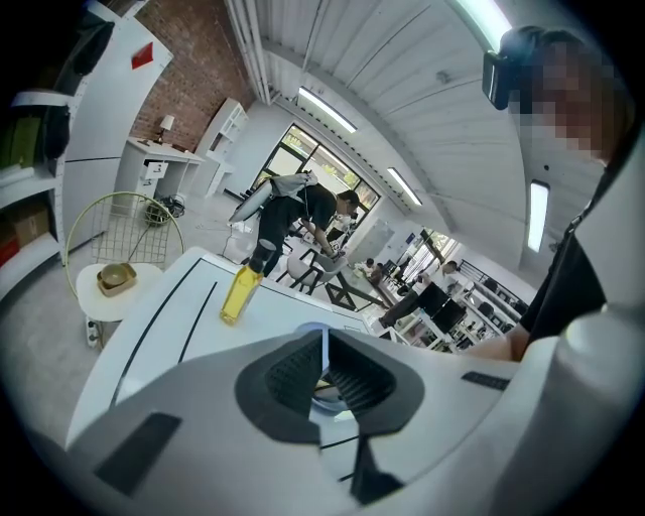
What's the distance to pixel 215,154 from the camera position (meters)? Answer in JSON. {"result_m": 2.353}
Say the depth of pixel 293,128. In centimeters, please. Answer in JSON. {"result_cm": 322.8}
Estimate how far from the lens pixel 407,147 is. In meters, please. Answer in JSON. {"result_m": 2.121}
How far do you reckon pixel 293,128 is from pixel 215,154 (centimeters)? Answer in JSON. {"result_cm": 208.5}
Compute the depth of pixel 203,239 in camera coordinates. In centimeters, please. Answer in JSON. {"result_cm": 157.4}
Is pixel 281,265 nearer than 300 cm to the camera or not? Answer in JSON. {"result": true}
